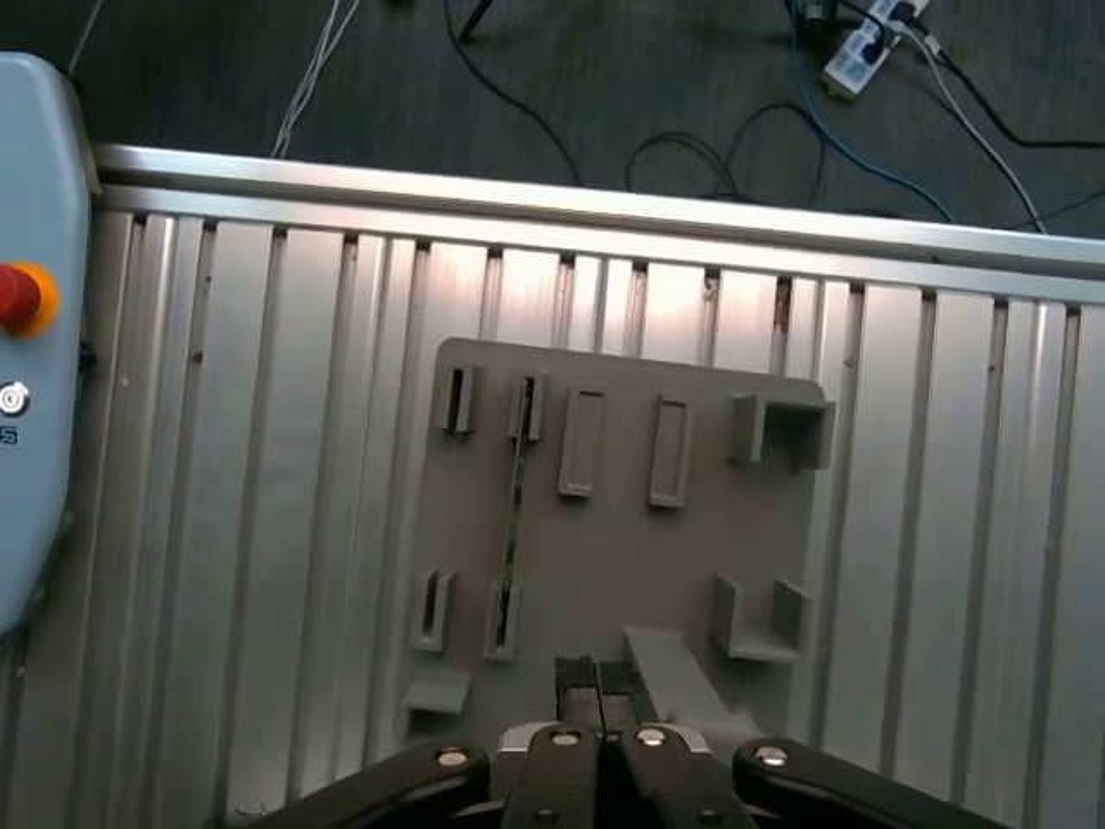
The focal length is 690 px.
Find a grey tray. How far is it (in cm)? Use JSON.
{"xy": [691, 572], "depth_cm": 36.0}
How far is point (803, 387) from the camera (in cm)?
36.3
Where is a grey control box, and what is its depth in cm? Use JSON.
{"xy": [26, 346], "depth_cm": 33.3}
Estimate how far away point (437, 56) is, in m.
1.212
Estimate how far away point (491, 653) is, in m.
0.337
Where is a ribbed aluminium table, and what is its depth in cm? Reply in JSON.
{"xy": [261, 520], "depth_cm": 37.0}
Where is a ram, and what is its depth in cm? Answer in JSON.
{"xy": [515, 501], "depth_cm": 35.3}
